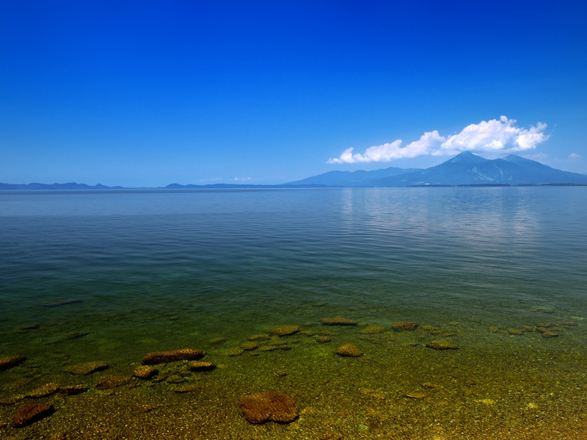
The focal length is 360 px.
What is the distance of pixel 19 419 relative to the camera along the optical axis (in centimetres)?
838

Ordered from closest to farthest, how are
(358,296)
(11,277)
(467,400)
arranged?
1. (467,400)
2. (358,296)
3. (11,277)

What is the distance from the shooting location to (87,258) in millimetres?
28357

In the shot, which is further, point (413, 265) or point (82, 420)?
point (413, 265)

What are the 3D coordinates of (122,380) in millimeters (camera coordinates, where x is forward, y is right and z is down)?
(10401, -5019, 4724)

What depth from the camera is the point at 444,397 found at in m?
9.55

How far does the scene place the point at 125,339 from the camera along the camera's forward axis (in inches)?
531

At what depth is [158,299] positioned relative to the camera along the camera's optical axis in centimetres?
1844

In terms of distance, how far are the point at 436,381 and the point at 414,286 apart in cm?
1015

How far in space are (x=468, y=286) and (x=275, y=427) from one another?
1573 centimetres

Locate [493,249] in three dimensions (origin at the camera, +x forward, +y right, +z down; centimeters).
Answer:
(3162, 1753, 262)

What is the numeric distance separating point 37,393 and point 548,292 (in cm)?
2246

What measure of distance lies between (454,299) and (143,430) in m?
15.0

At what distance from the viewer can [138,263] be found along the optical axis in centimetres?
2710

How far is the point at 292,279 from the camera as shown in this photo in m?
22.1

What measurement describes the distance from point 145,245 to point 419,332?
28934 millimetres

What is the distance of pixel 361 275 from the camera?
23.0 metres

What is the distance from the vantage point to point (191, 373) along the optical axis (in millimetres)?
10890

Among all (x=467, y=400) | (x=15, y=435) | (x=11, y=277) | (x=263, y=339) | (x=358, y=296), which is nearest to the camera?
(x=15, y=435)

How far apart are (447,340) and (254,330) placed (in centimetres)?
730

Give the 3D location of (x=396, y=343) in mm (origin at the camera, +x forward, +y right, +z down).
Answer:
(12976, 3719, 4481)

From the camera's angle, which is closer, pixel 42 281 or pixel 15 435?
pixel 15 435

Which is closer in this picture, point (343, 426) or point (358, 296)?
point (343, 426)
